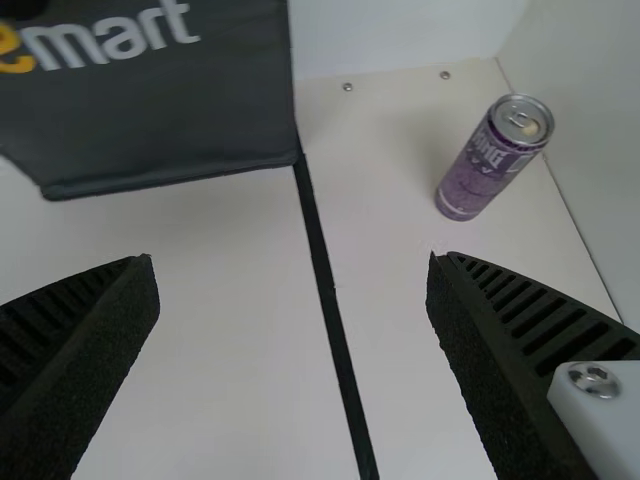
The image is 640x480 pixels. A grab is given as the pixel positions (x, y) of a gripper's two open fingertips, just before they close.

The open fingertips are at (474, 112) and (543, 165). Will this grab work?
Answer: Yes

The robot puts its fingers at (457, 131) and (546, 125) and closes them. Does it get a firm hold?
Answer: Yes

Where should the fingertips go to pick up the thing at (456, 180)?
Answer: [[470, 116], [543, 165]]

